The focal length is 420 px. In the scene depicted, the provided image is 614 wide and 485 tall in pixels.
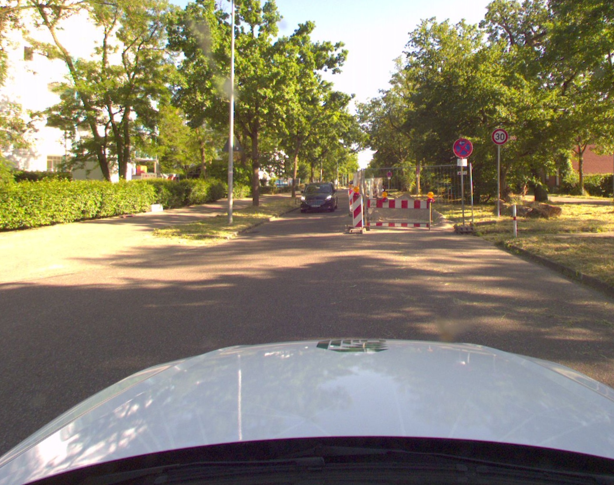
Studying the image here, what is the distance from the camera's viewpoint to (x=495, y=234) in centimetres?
1172

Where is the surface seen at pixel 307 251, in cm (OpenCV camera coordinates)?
(4, 17, 992)

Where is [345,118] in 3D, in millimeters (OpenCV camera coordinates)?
(3677, -11418, 38144)

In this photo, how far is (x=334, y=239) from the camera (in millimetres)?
11699

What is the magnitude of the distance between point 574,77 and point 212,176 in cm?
2785

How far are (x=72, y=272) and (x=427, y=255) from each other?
272 inches

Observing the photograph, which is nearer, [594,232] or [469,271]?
[469,271]

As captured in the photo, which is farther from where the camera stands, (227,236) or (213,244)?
(227,236)

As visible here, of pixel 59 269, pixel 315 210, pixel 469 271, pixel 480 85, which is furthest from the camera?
pixel 315 210

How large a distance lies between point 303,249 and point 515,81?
53.4 ft

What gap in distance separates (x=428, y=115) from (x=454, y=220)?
23.8 feet

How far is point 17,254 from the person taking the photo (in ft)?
34.5

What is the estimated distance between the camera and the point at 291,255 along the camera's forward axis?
938 centimetres

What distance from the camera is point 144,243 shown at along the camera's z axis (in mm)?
12098

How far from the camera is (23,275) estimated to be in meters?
8.54

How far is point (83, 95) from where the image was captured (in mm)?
21854

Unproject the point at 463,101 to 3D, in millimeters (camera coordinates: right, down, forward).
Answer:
(7418, -6554, 18722)

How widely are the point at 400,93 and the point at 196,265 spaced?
42.3 meters

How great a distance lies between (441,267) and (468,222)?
715 cm

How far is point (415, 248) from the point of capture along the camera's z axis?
9.65 metres

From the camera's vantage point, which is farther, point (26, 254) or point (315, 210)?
point (315, 210)

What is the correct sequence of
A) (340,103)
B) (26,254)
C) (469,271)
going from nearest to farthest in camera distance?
(469,271)
(26,254)
(340,103)

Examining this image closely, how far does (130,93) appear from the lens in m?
24.3
